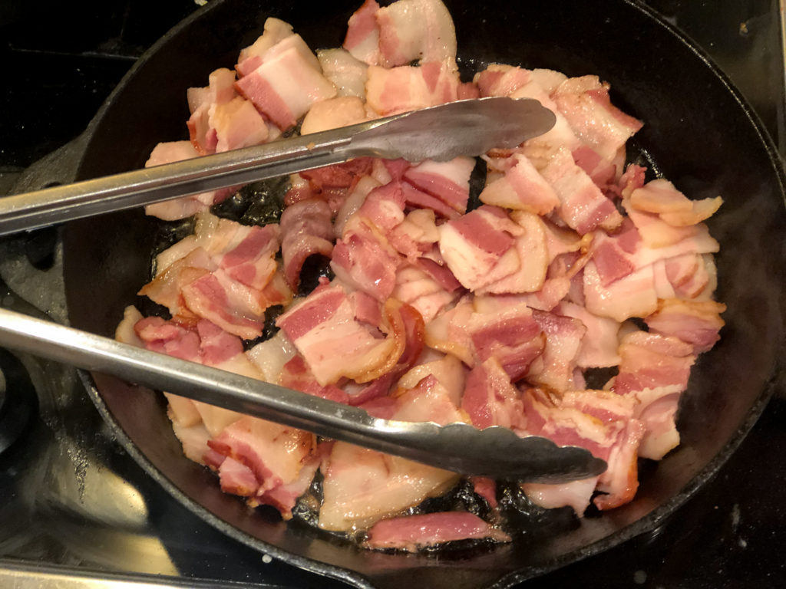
The chopped bacon piece at 431,530 — real length?
55 millimetres

